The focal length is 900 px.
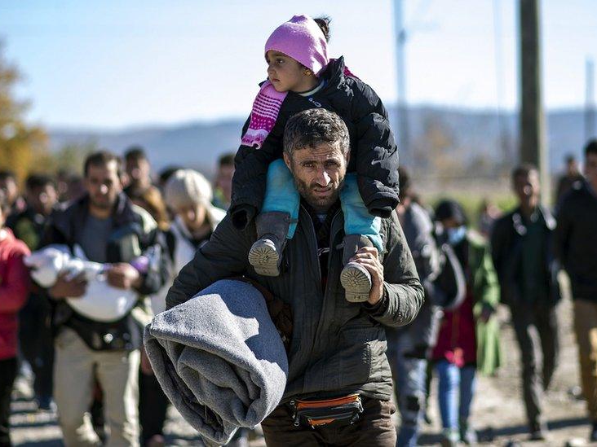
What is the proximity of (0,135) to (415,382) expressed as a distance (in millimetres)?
35757

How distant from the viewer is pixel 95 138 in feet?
212

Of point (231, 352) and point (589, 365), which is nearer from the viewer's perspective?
point (231, 352)

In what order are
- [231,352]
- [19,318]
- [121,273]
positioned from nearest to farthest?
[231,352] < [121,273] < [19,318]

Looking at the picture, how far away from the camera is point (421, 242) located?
22.4 feet

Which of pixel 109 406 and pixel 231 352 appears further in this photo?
pixel 109 406

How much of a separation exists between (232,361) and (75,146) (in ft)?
185

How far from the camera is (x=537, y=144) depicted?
432 inches

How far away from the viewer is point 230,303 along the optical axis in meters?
3.59

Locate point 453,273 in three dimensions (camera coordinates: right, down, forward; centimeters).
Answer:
(129, 41, 749)

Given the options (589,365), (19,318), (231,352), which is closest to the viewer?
(231,352)

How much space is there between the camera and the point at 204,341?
133 inches

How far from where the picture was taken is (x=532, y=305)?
799cm

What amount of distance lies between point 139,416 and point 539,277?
3.67 metres

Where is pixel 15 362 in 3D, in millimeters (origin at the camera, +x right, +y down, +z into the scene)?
(-1977, 973, 6361)

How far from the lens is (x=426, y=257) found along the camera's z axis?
686cm

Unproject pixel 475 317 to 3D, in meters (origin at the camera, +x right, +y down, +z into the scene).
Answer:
(1.54, 0.82, 7.83)

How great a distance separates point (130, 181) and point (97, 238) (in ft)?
10.5

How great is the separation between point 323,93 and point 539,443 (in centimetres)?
492

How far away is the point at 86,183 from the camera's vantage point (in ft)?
20.3

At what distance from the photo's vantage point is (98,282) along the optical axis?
5.98 meters

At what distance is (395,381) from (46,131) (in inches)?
1490

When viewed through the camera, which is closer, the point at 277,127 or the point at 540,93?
the point at 277,127
